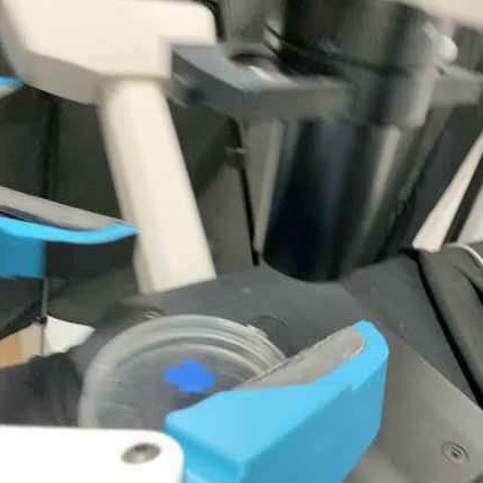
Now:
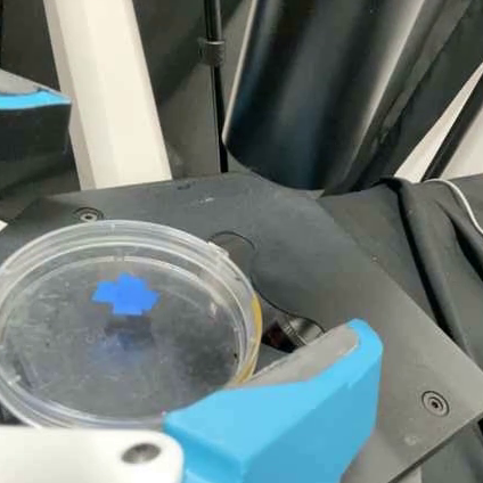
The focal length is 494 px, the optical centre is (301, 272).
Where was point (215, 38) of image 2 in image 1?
[240, 146]
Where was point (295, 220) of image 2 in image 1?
[320, 301]
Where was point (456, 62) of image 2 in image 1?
[458, 138]
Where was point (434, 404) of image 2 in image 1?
[454, 454]
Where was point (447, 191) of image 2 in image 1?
[465, 256]
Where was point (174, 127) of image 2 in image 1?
[207, 219]
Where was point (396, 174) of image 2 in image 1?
[414, 244]
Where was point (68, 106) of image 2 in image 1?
[137, 232]
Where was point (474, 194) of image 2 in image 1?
out of view
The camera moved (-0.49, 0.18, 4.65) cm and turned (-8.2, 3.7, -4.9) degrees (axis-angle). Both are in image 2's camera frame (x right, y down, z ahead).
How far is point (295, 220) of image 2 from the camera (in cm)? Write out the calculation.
Match in image 1: (320, 301)
Lens distortion: small
With the camera's turn undone = (320, 301) rotated by (8.2, -3.7, 4.9) degrees = (289, 230)
Parallax in y = 230 - 220 = 10 px
Pixels from centre = 230 - 272 = -42 px
Depth = (focal length × move down - pixels from centre × move ahead) / parallax = (494 × 0.18 - (-42) × 4.65) / 10 = (88.92 - (-195.3)) / 10 = 284.22 / 10 = 28.4 cm
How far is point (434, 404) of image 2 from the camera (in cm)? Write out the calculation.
Match in image 1: (454, 454)
Lens distortion: small
With the camera's turn undone = (454, 454) rotated by (8.2, -3.7, 4.9) degrees = (402, 385)
Parallax in x = 402 - 434 = -32 px
Pixels from centre = 402 - 301 = 101 px
Depth = (focal length × move right - pixels from centre × move ahead) / parallax = (494 × (-0.49) - 101 × 4.65) / (-32) = (-242.06 - 469.65) / (-32) = -711.71 / (-32) = 22.2 cm
